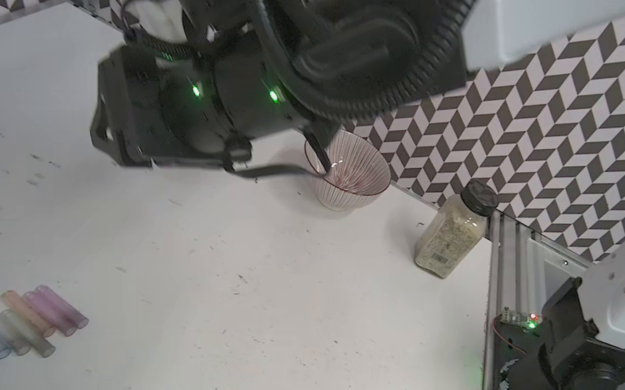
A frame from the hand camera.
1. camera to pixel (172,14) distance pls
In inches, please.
Close to 9.3 in.
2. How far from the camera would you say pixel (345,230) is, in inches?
19.6 in from the camera.
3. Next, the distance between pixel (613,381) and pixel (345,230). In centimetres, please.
Straight line: 30.8 cm.
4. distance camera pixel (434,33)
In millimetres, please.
Somewhere near 178 mm.
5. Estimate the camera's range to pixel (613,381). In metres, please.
About 0.267 m.
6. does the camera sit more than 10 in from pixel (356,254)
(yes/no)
Yes
